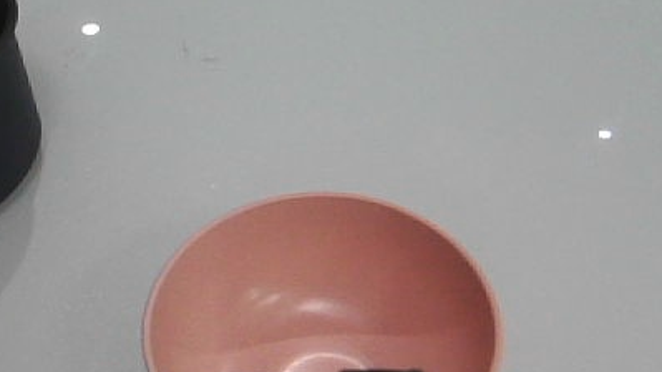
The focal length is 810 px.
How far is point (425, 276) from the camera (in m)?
0.377
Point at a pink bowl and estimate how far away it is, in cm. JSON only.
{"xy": [304, 286], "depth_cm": 39.4}
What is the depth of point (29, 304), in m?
0.401
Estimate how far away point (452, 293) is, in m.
0.367
